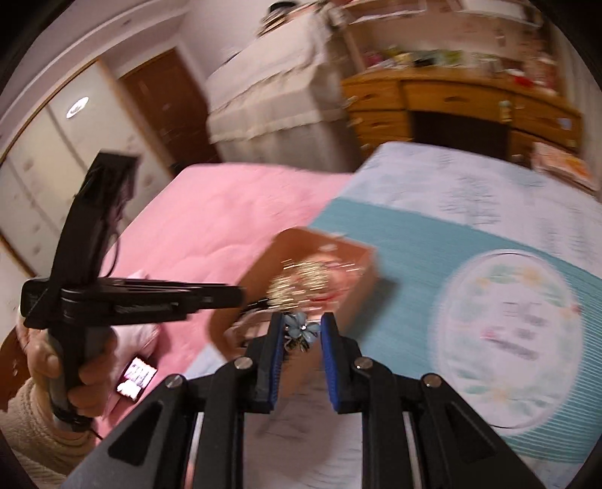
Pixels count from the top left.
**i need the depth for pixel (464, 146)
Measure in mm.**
754 millimetres

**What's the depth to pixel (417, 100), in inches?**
29 inches

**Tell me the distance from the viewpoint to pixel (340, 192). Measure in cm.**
39 centimetres

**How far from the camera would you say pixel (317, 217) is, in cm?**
37 centimetres

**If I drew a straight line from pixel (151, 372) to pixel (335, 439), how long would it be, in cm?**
52 centimetres

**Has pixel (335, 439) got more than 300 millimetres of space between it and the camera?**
No

